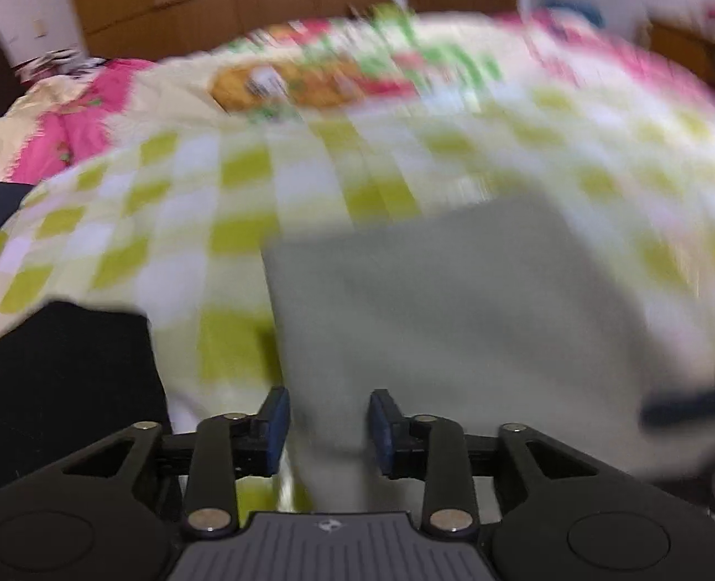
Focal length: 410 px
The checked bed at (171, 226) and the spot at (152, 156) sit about 0.183m from each other.
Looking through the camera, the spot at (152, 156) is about 0.438m away.
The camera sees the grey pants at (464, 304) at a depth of 0.178m.
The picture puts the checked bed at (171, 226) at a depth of 0.322m.
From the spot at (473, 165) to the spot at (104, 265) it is 0.339m.
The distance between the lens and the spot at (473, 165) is 0.360m.
